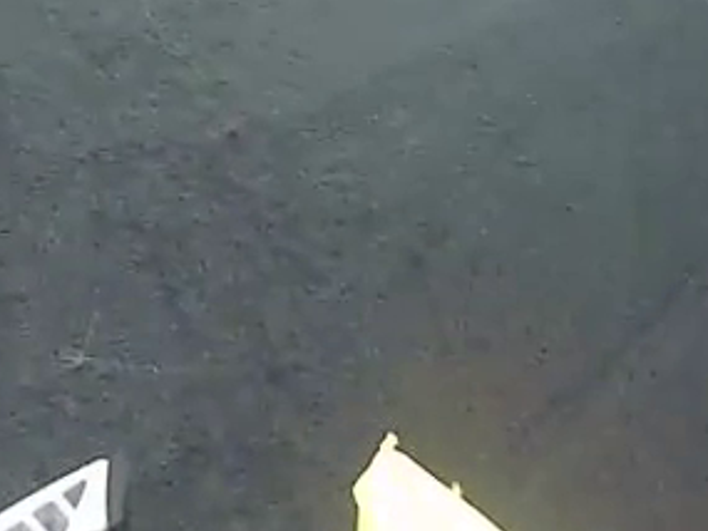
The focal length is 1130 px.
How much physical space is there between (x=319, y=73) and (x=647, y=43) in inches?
5.44

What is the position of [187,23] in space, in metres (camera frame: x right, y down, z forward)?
(-0.046, -0.068, 0.313)

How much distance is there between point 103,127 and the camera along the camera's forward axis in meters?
0.28

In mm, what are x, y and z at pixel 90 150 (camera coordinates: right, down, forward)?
(-65, -29, 273)

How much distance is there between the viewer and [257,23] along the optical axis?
326 mm

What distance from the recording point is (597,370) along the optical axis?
1.021 ft

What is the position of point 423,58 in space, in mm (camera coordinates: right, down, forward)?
(21, -63, 351)

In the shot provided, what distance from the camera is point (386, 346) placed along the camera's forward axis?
282 millimetres

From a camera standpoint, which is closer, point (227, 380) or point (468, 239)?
point (227, 380)

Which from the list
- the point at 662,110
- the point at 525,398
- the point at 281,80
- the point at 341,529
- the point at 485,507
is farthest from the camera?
the point at 662,110

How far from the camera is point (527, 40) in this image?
38.0 centimetres

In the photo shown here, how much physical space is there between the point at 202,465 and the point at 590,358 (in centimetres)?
11.9

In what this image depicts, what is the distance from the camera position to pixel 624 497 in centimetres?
29.1

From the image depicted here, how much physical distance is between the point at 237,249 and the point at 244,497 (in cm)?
6.5

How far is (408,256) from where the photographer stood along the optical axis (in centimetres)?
30.3

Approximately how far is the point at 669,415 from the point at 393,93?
116 mm

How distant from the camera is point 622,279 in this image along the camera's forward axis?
33.6cm

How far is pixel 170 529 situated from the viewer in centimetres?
22.8

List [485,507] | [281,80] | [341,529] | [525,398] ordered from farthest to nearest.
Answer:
[281,80] → [525,398] → [485,507] → [341,529]

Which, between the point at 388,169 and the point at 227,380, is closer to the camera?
the point at 227,380

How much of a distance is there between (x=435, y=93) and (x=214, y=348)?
4.91 inches

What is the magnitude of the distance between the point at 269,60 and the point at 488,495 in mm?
134

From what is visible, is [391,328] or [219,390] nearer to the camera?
[219,390]
